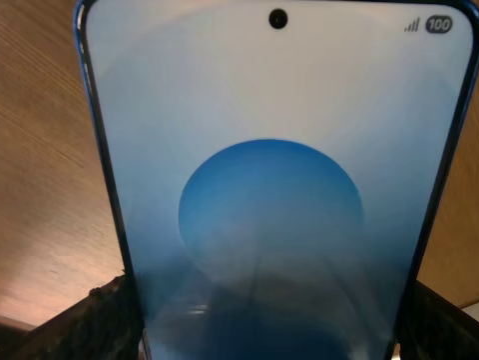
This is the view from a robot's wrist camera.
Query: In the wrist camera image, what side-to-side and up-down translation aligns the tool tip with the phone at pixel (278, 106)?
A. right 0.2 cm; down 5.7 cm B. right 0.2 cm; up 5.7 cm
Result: B
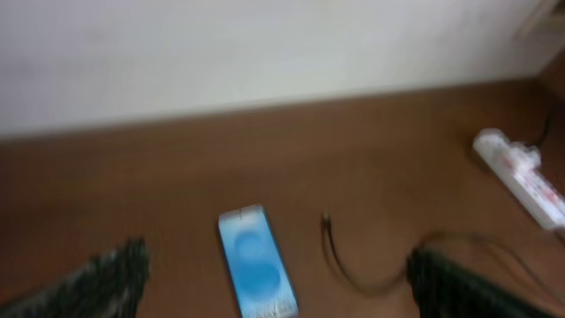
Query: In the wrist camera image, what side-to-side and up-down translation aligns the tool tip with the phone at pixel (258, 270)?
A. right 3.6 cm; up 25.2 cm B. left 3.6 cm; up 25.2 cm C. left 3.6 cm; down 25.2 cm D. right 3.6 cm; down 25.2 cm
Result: C
